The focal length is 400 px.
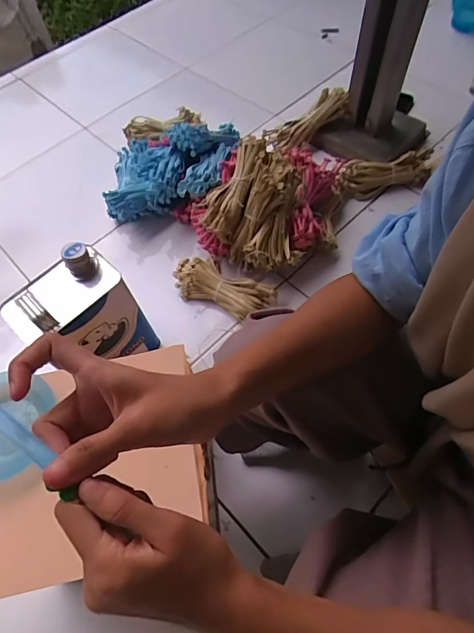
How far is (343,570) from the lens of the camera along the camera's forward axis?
13.24 inches

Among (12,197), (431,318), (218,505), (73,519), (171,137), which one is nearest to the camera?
(73,519)

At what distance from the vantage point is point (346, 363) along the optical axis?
1.150 feet

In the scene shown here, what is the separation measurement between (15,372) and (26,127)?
1.320 meters

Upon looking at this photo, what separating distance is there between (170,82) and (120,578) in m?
1.253

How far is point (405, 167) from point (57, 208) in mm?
1081

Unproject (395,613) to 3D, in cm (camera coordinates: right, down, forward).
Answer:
(10.3, 19.1, 25.8)

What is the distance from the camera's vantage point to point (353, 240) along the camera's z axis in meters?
0.863

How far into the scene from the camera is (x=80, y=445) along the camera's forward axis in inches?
8.57

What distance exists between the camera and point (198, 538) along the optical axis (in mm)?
216

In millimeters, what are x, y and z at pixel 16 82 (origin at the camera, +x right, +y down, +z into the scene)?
(-691, -734, 1252)

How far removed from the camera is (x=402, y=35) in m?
0.784

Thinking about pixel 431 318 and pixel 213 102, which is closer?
pixel 431 318

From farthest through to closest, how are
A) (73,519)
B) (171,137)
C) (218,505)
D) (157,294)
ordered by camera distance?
(157,294) > (171,137) > (218,505) > (73,519)

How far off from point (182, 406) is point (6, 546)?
13.68 inches

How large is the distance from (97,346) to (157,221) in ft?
1.301

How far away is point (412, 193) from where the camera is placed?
897 mm

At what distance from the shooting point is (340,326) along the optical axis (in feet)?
1.074

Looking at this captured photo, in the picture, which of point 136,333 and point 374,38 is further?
point 374,38

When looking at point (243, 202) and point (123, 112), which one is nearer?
point (243, 202)

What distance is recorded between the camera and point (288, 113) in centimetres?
109.4

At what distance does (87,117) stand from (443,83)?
4.106 ft

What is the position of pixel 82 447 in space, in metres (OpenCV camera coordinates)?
(-0.084, 0.071, 0.216)
